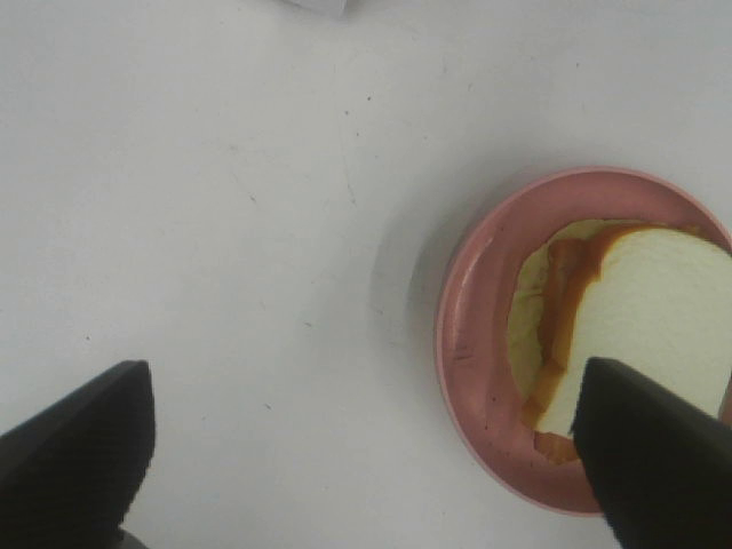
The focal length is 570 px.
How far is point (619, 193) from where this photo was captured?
1.156 ft

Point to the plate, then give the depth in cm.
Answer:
(469,342), 35.4 cm

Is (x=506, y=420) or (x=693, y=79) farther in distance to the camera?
(x=693, y=79)

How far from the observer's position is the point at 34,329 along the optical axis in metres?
0.321

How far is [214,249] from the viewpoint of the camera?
1.108 feet

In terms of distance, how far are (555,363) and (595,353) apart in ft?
0.072

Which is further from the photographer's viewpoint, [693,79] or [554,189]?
[693,79]

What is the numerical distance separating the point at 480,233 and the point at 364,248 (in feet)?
0.234

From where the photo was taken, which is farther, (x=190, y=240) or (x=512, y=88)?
(x=512, y=88)

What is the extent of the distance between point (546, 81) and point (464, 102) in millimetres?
58

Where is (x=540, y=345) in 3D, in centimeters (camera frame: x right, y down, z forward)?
(10.3, 5.5, 34.0)

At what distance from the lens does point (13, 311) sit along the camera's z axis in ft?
1.049

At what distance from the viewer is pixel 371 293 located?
0.354 m

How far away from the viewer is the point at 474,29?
1.200 ft

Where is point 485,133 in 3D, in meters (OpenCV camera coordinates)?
(0.076, -0.076, 0.367)

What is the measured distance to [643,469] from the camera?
97 millimetres

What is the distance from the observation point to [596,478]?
113 millimetres

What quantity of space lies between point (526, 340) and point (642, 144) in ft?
0.522
